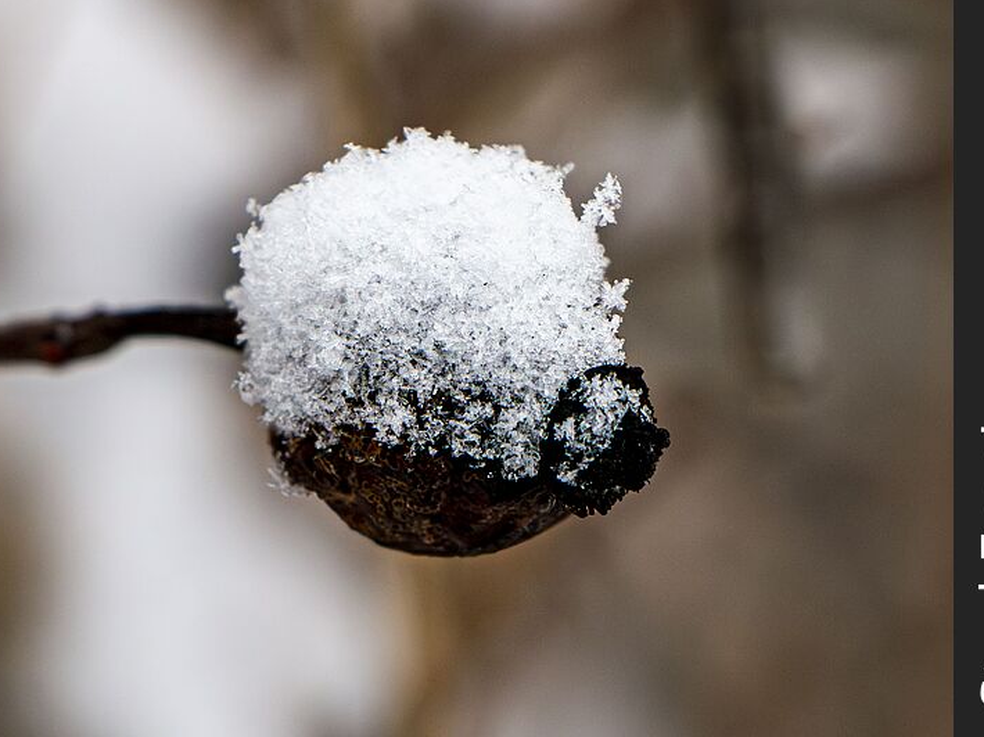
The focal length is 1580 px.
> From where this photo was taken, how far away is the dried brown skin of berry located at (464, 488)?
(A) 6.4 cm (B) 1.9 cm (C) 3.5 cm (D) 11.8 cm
A
